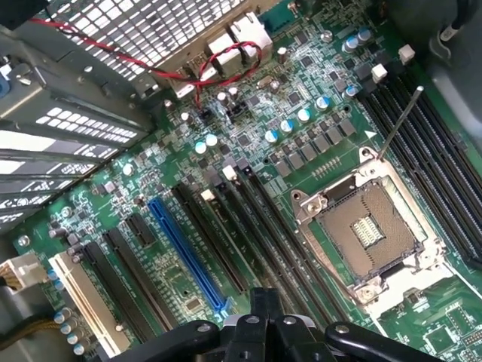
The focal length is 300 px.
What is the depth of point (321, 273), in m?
0.211
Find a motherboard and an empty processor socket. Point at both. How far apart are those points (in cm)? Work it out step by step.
Motherboard: at (248, 151), depth ≈ 21.3 cm
Empty processor socket: at (367, 225), depth ≈ 20.8 cm
Difference across the image ≈ 9.9 cm
Depth difference = 21.3 - 20.8 = 0.5 cm
Total distance = √(difference across the image² + depth difference²) = √(9.9² + 0.5²) = 9.9 cm
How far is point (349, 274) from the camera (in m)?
0.210
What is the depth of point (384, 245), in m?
0.206
